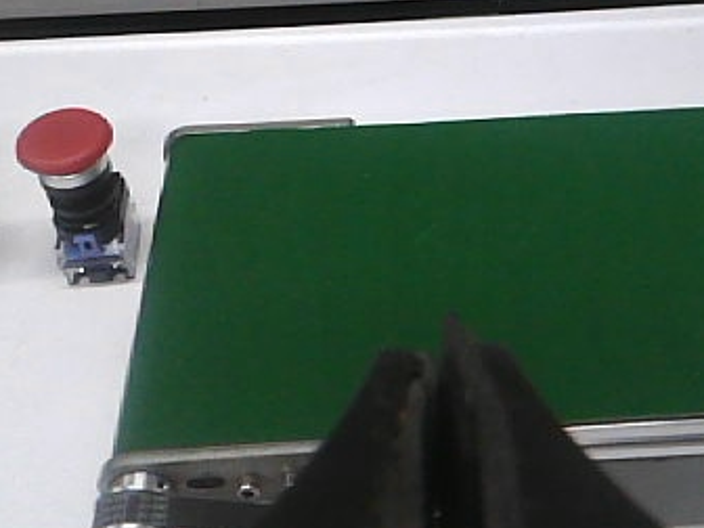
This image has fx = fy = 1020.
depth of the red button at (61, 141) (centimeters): 42.4
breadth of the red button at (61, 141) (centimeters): 3.8
